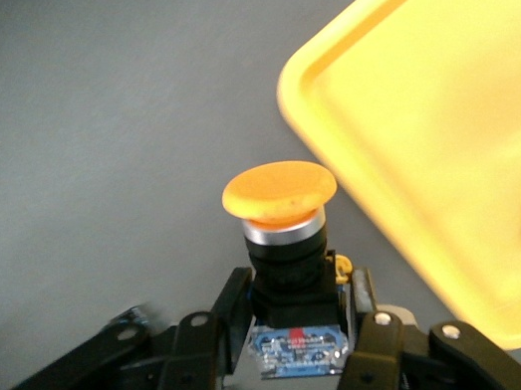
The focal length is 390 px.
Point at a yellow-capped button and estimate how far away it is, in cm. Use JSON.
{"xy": [276, 194], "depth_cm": 13.2}
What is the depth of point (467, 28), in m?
0.30
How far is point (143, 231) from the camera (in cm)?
36.5
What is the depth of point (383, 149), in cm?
33.0
